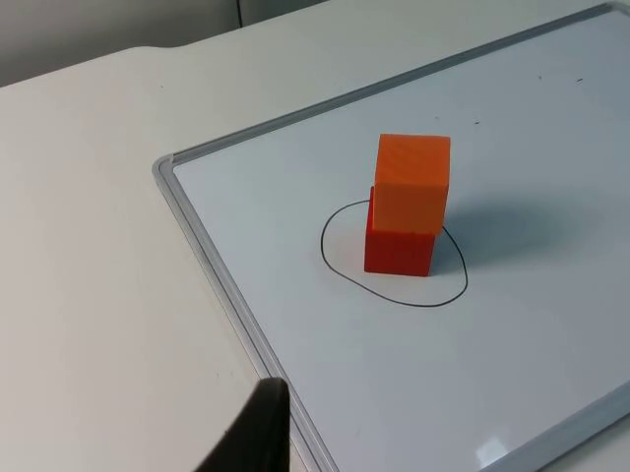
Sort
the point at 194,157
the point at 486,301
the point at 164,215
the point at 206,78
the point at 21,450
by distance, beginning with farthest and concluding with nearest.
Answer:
the point at 206,78 > the point at 194,157 > the point at 164,215 > the point at 486,301 > the point at 21,450

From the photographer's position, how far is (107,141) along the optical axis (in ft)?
1.997

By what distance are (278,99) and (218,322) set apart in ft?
0.934

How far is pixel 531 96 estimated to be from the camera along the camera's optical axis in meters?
0.620

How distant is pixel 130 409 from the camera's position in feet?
1.362

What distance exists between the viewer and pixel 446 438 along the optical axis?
39.0 centimetres

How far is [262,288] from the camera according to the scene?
1.554ft

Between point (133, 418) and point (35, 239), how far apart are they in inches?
8.02

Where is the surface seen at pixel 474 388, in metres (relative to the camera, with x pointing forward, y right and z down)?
(0.411, 0.106, 0.097)

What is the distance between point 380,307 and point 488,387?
0.096 metres

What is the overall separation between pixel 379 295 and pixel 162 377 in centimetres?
17.0

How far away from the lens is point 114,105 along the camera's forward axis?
648mm

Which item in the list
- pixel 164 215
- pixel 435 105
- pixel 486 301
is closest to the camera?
pixel 486 301

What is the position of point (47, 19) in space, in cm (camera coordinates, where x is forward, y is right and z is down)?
(69.7, -31.0, -26.1)

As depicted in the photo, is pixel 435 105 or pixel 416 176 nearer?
pixel 416 176

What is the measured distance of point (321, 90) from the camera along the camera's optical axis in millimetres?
651

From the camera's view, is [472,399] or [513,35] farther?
[513,35]

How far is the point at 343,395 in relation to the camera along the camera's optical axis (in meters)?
0.412

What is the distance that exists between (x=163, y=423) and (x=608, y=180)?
420 millimetres

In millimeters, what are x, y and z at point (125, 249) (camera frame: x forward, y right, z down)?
(512, -163, 2)

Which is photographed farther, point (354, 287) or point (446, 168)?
point (354, 287)

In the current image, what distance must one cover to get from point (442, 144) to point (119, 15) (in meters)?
0.497

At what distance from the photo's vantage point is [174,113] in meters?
0.634
